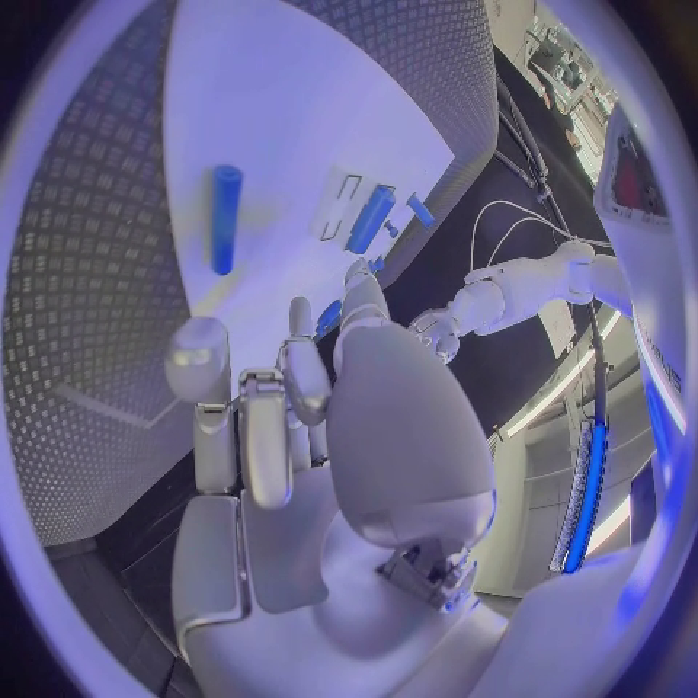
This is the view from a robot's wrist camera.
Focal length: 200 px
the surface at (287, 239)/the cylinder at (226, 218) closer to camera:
the cylinder at (226, 218)
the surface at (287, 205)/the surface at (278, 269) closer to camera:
the surface at (287, 205)
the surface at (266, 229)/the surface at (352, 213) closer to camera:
the surface at (266, 229)
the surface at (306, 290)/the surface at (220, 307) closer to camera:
the surface at (220, 307)
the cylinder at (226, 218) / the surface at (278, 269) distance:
92 mm
